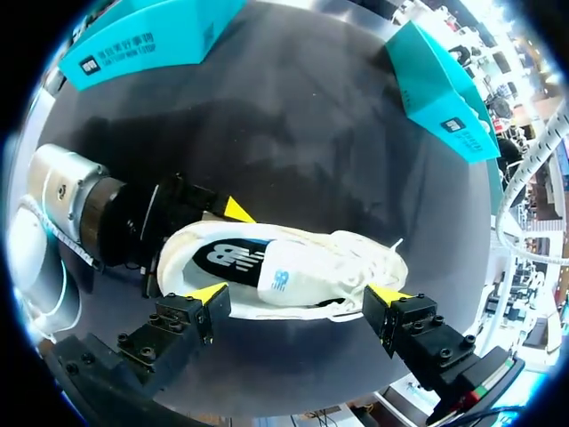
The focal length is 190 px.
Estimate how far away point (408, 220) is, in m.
0.295
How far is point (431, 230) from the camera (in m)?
0.317
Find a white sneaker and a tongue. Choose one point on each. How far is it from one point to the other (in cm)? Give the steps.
White sneaker: at (281, 271), depth ≈ 15.3 cm
Tongue: at (297, 277), depth ≈ 15.7 cm
Offset across the image ≈ 1.5 cm
Depth offset = 15.7 − 15.3 = 0.4 cm
Total distance = √(offset across the image² + depth offset²) = √(1.5² + 0.4²) = 1.6 cm
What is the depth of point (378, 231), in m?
0.273
